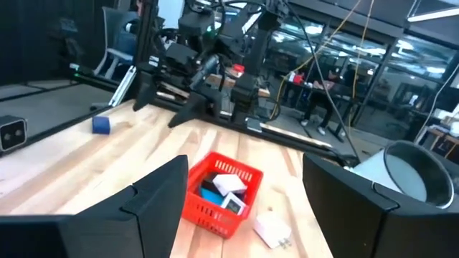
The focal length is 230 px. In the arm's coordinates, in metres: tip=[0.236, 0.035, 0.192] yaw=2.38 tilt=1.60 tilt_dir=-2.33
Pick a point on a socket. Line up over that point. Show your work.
Socket: at (13, 124)
Going straight down, the gripper lands: below the picture
Offset right in the picture ≈ -0.318 m
Offset up in the picture ≈ 0.242 m
Picture right, in the arm's axes = (cos(yaw), sin(yaw)) = (cos(2.38), sin(2.38)) = (-0.724, 0.690)
Picture up, in the arm's axes = (-sin(yaw), cos(yaw)) = (-0.690, -0.724)
Move = offset right × picture right + offset up × picture up = -0.318 × (-0.724, 0.690) + 0.242 × (-0.690, -0.724) = (0.063, -0.395) m
Goal = tip + move = (0.236, 0.035) + (0.063, -0.395) = (0.299, -0.360) m
Distance to move = √(0.063² + (-0.395)²) = 0.400 m
Lined up before the move (within 0.02 m)? 0.400 ≥ 0.02, so no
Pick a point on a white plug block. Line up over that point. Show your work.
White plug block: at (273, 230)
Going straight down, the gripper lands: below the picture
Offset right in the picture ≈ 0.108 m
Offset up in the picture ≈ 0.185 m
Picture right, in the arm's axes = (cos(yaw), sin(yaw)) = (cos(2.38), sin(2.38)) = (-0.724, 0.690)
Picture up, in the arm's axes = (-sin(yaw), cos(yaw)) = (-0.690, -0.724)
Move = offset right × picture right + offset up × picture up = 0.108 × (-0.724, 0.690) + 0.185 × (-0.690, -0.724) = (-0.206, -0.059) m
Goal = tip + move = (0.236, 0.035) + (-0.206, -0.059) = (0.030, -0.024) m
Distance to move = √((-0.206)² + (-0.059)²) = 0.214 m
Lined up before the move (within 0.02 m)? 0.214 ≥ 0.02, so no
